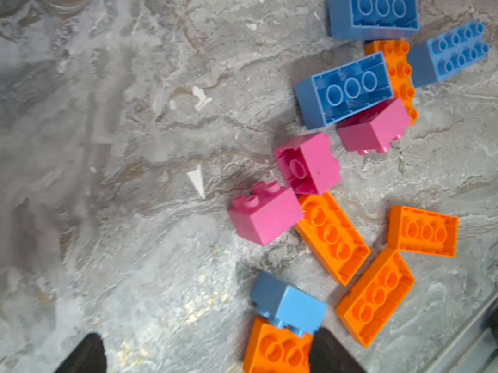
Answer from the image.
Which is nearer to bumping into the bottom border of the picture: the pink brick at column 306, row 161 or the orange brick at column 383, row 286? the orange brick
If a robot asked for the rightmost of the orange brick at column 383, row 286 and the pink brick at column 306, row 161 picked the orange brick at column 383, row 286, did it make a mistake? no
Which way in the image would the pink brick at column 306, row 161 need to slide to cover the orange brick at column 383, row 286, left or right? right
